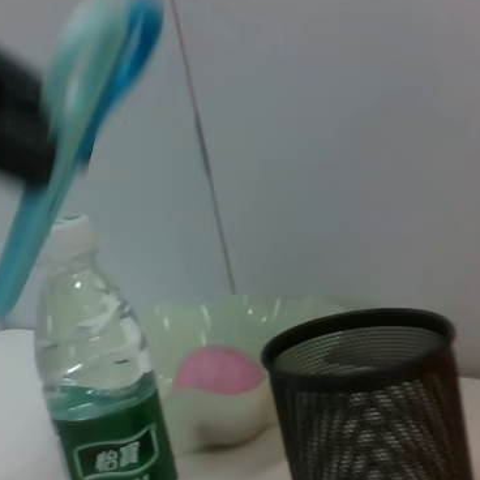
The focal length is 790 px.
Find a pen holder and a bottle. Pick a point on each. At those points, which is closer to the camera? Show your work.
Pen holder: pixel (367, 391), depth ≈ 31.4 cm
Bottle: pixel (91, 348), depth ≈ 38.7 cm
Compare the depths: 31.4 < 38.7
Answer: pen holder
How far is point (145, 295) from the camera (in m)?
0.775
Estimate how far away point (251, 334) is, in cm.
63.5
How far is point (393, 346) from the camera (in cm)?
37.5
